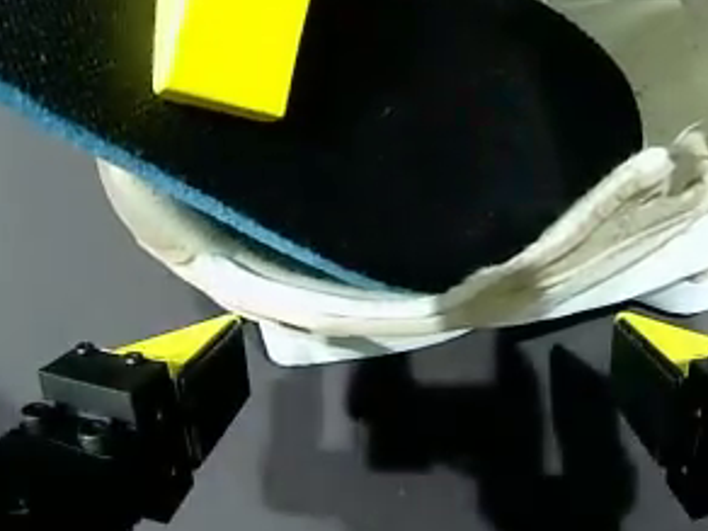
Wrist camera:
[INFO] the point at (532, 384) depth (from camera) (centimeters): 18
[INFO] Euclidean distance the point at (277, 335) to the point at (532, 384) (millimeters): 92
